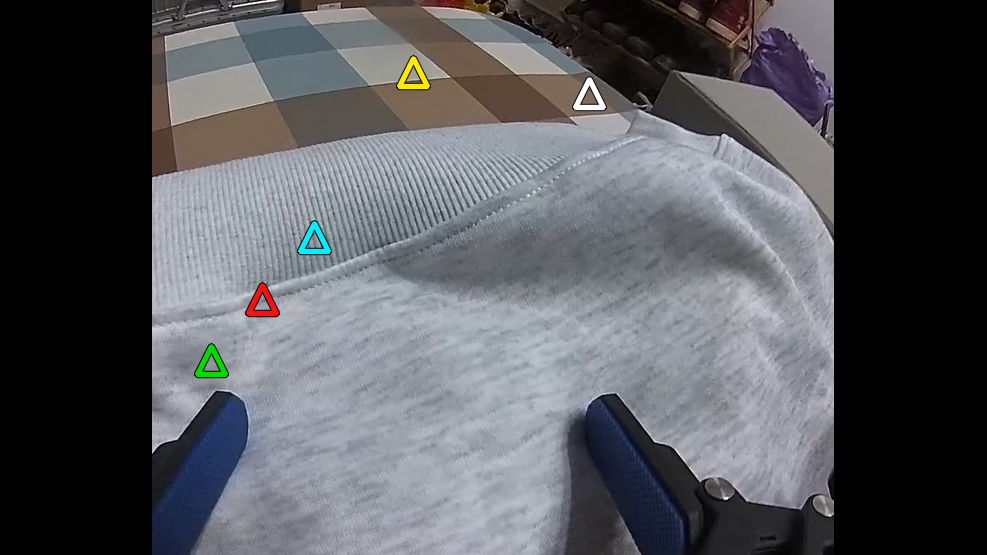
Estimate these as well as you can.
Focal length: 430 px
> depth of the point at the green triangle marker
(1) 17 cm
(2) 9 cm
2
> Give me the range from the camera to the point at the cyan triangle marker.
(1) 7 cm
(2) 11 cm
2
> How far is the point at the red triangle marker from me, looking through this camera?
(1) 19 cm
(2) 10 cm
2
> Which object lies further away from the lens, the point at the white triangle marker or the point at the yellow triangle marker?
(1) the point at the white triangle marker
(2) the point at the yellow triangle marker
1
